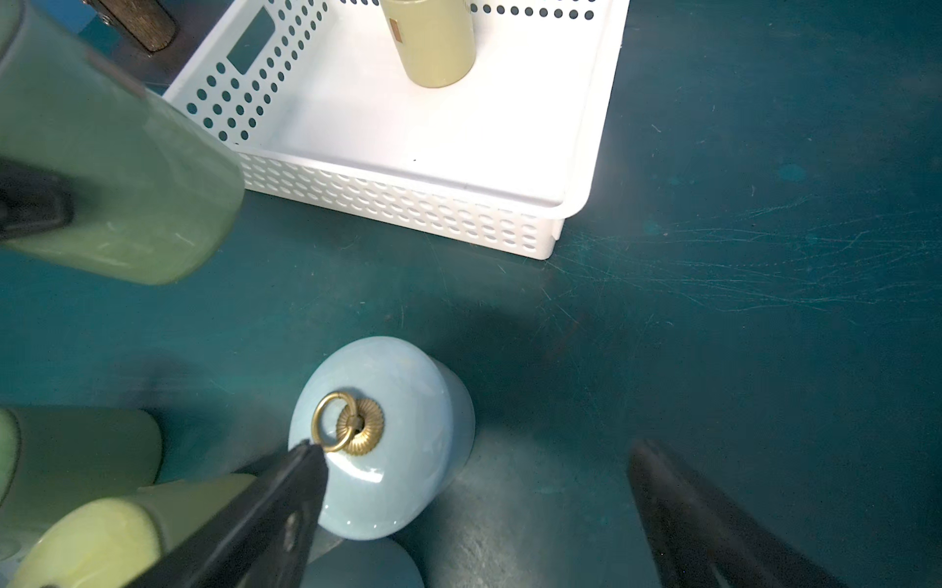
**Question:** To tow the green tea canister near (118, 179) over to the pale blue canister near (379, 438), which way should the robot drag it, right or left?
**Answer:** right

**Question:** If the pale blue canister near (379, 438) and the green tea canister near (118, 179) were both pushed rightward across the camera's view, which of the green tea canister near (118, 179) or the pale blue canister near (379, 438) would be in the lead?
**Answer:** the pale blue canister

